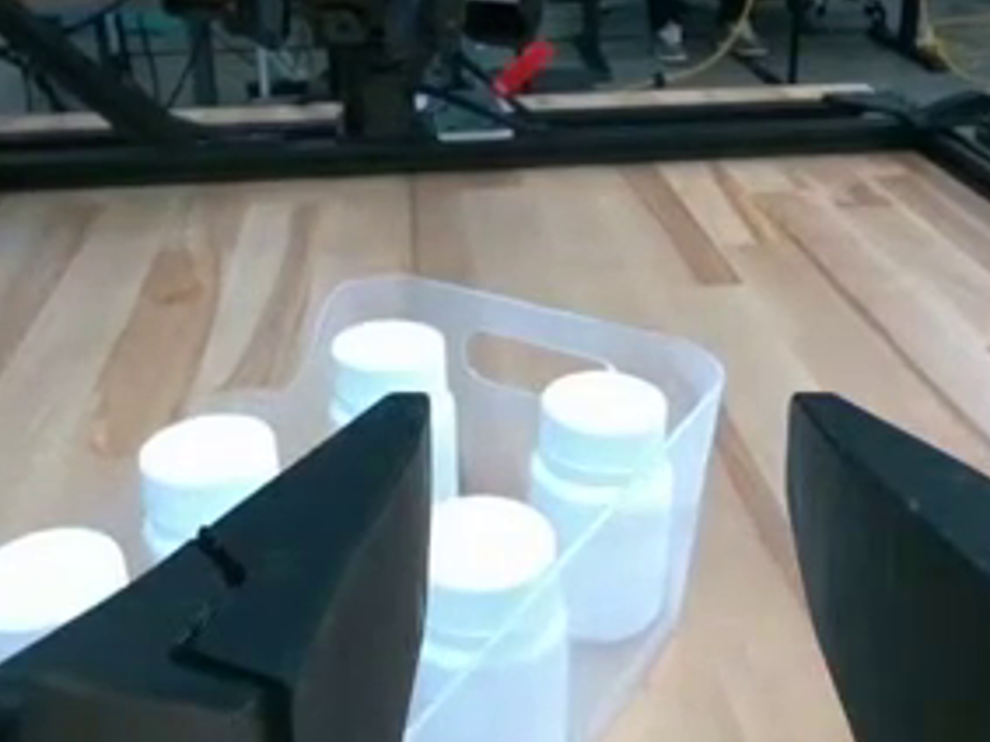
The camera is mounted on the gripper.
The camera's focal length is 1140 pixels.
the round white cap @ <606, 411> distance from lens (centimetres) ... 32
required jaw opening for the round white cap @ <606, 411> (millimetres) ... 36
